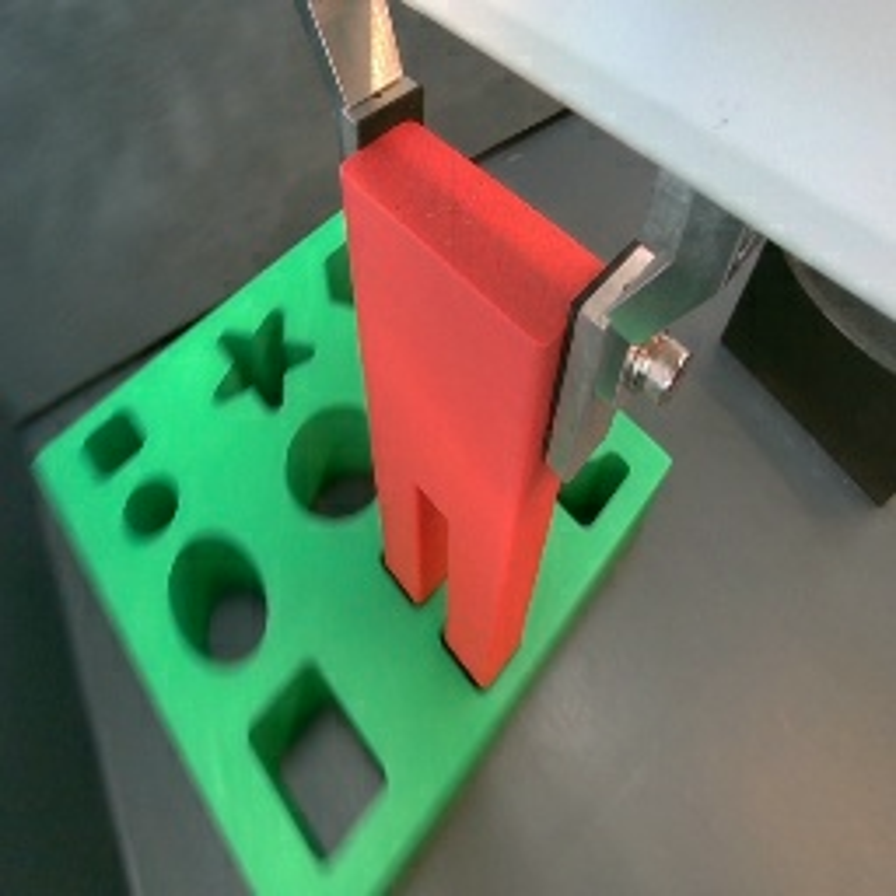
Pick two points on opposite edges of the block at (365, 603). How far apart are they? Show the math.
True size: about 24.2 cm
Opposite edges: (93, 412), (513, 708)
Size in pixels = sqrt((513 - 93)^2 + (708 - 412)^2) = 514 px
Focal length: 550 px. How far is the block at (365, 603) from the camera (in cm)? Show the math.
Distance = focal length * true size / size in pixels = 550 * 24.2 / 514 = 25.9 cm
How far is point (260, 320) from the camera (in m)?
0.314
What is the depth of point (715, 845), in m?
0.246
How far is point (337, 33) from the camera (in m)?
0.126
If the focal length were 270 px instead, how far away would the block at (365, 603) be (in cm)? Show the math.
Distance = focal length * true size / size in pixels = 270 * 24.2 / 514 = 12.7 cm
